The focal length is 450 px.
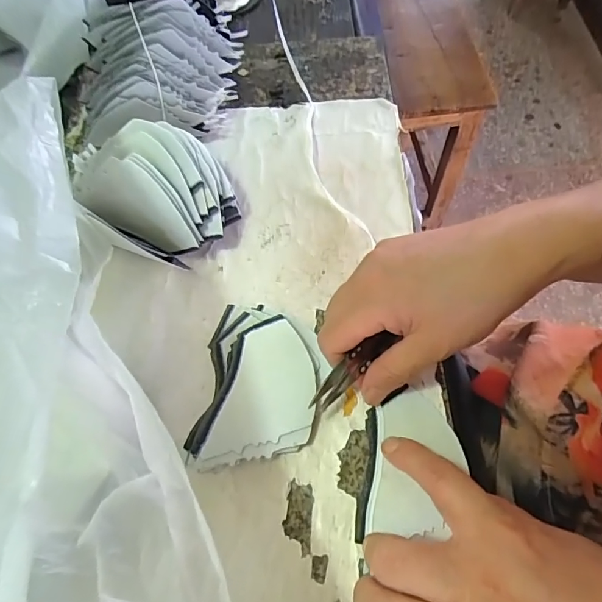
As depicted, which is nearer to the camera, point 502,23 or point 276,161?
point 276,161

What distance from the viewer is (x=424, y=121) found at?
0.760m

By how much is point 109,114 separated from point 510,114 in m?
1.405

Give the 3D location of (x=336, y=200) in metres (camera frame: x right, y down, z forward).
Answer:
(0.028, -0.080, 0.356)

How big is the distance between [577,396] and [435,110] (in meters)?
0.556

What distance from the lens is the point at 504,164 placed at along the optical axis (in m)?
1.336

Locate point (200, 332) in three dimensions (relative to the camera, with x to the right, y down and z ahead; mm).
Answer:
(-71, 23, 315)

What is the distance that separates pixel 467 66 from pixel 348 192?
589 mm

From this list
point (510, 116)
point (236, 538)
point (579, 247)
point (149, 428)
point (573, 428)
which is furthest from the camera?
point (510, 116)

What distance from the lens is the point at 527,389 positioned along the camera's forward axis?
1.238ft

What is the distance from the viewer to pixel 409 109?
2.420 ft

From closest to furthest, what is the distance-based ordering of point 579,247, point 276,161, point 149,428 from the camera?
point 149,428 → point 579,247 → point 276,161

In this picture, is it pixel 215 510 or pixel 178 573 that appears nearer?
pixel 178 573

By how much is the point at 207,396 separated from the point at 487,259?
18.9 centimetres

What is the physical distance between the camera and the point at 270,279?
1.080ft

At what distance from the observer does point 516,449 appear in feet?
1.165

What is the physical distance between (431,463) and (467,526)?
1.45 inches

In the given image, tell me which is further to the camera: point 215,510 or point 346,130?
point 346,130

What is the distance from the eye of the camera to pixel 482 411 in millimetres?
415

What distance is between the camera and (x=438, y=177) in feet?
2.980

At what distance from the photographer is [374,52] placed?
1.429ft

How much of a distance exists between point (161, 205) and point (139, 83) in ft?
0.326

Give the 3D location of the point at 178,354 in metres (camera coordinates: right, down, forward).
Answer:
(-0.084, 0.037, 0.307)
